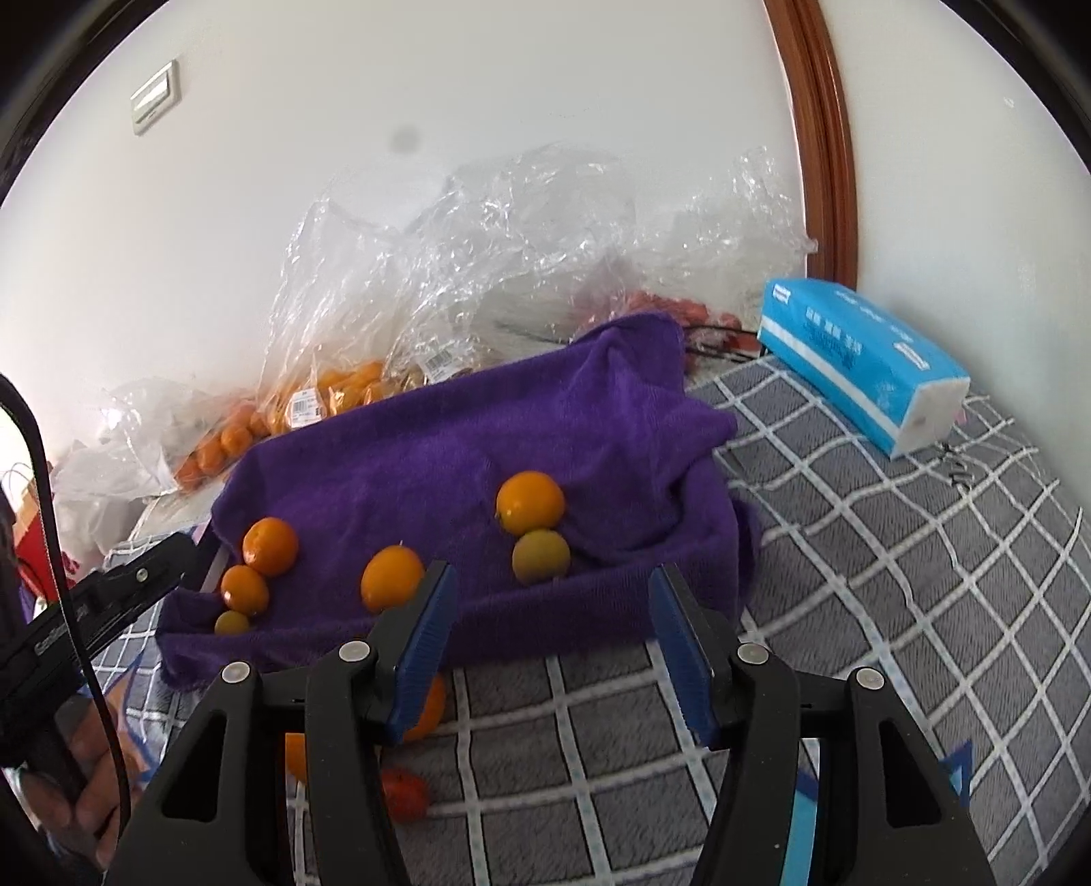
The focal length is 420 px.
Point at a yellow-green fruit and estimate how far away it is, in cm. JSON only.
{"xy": [539, 555], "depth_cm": 17.9}
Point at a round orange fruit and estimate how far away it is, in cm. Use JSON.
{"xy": [392, 576], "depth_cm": 17.9}
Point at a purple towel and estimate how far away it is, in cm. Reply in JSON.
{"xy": [600, 414], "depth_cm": 28.1}
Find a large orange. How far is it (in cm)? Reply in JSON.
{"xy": [271, 546], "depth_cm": 21.4}
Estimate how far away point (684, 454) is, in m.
0.192
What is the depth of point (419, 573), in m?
0.186
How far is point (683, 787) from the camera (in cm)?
11.1
